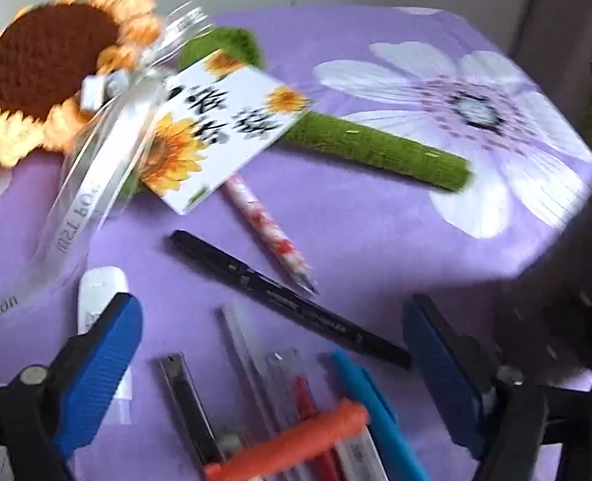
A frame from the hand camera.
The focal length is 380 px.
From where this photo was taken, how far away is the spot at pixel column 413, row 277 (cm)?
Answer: 19.4 cm.
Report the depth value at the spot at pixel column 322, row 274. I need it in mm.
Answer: 194 mm.
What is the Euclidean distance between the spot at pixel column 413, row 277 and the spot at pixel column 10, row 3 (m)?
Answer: 0.687 m.
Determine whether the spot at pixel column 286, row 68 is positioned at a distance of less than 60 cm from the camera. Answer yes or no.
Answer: Yes.
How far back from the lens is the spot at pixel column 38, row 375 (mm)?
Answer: 69 mm.
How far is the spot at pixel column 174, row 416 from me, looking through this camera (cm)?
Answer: 15.0 cm.
